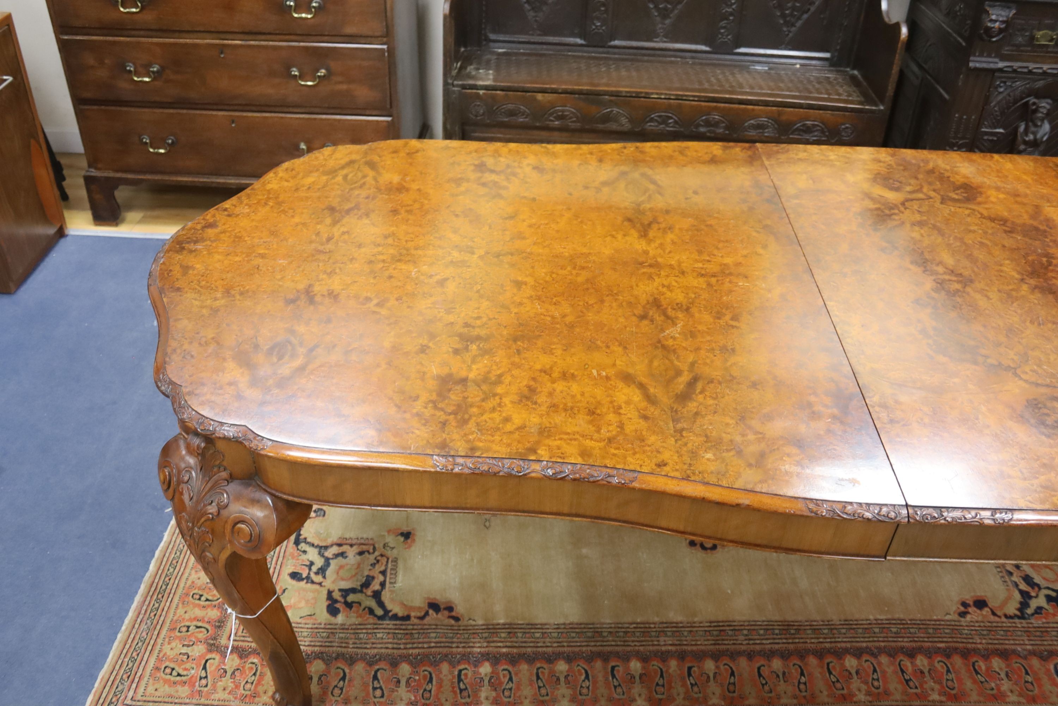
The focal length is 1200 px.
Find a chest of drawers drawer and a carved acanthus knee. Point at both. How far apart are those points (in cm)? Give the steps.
Chest of drawers drawer: pixel (230, 72), depth: about 284.6 cm
Carved acanthus knee: pixel (221, 504), depth: about 160.8 cm
Difference in the image plane: about 91.5 cm
Depth difference = 284.6 - 160.8 = 123.8 cm
Total distance = sqrt(difference in the image plane^2 + depth difference^2) = sqrt(91.5^2 + 123.8^2) = 153.9 cm
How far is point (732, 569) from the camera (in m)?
2.145
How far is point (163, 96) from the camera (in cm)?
289.6
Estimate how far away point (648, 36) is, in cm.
307.4
